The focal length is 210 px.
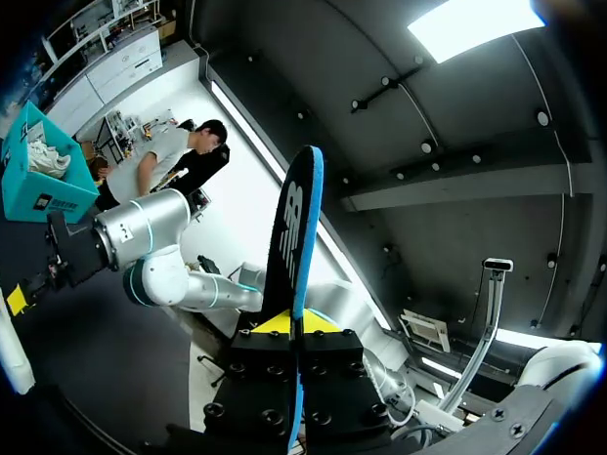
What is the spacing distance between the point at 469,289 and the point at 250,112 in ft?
14.272

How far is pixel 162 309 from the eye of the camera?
2.364ft

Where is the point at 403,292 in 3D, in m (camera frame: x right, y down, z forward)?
(2.115, 1.362, 3.860)

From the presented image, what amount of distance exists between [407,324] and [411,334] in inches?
16.87

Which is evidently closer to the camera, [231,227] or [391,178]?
[391,178]

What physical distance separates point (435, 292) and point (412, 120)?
2.860m

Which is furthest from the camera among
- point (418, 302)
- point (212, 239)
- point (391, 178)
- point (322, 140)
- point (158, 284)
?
point (418, 302)

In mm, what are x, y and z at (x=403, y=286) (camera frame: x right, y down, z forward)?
(2048, 1200, 3766)

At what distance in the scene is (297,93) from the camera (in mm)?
2838

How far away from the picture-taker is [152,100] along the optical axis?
7.649 ft

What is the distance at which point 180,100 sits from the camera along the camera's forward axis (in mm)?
2658

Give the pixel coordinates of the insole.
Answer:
(298, 227)

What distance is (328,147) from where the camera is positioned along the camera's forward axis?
3139 millimetres

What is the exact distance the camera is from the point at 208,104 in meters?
2.903

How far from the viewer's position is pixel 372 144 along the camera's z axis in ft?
8.086

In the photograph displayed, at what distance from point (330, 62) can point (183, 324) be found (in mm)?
3006

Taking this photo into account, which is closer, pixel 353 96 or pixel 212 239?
pixel 353 96

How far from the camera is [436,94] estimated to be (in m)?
1.383
